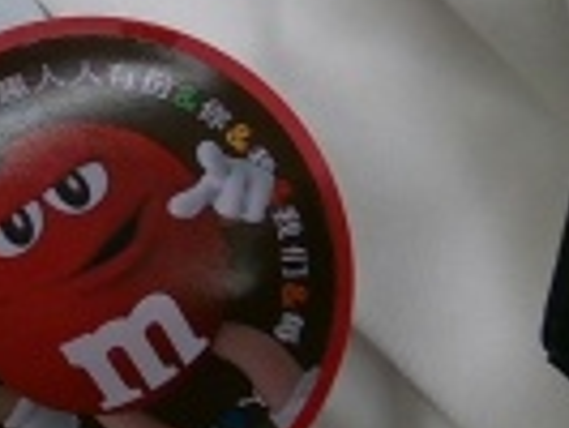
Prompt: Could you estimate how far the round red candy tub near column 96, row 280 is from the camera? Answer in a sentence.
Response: The z-distance from the camera to the round red candy tub near column 96, row 280 is 10.9 cm.

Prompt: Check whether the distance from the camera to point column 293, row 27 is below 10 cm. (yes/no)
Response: no

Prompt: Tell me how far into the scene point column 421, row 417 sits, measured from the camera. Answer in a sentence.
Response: The camera is separated from point column 421, row 417 by 17.2 cm.

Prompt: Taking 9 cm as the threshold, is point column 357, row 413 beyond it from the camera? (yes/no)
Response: yes

